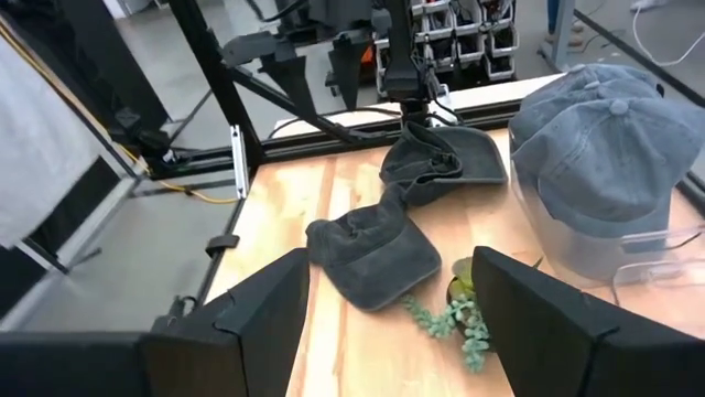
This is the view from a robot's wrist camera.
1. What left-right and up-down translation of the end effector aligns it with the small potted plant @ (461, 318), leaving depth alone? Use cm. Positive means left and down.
-10.4, +19.6
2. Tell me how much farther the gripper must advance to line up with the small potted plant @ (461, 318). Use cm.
21.6
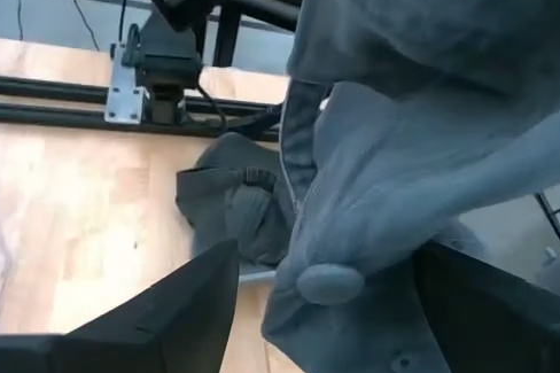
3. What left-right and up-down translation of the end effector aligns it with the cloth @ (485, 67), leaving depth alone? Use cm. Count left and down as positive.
-3.6, -5.2
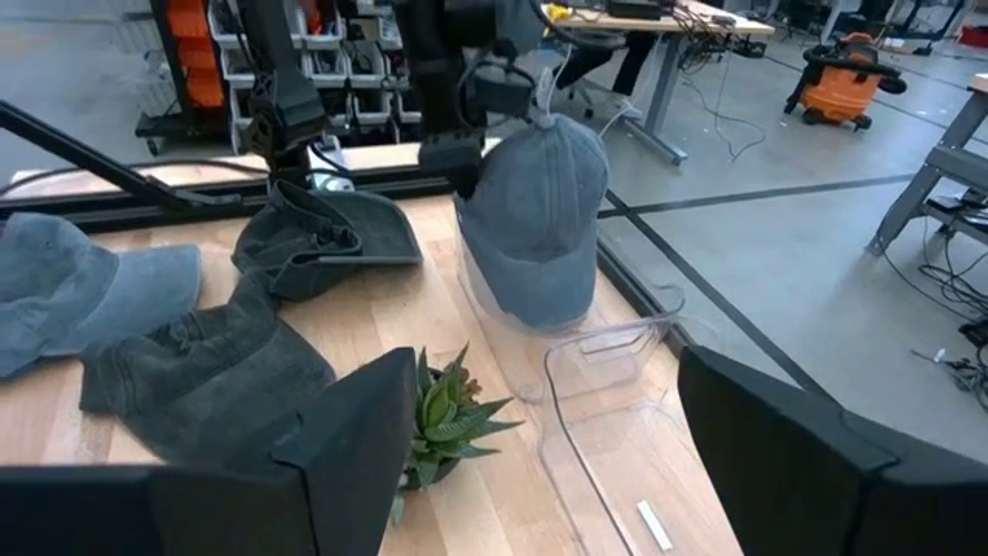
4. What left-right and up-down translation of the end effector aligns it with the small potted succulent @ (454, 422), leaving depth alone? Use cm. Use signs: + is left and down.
+4.1, +16.7
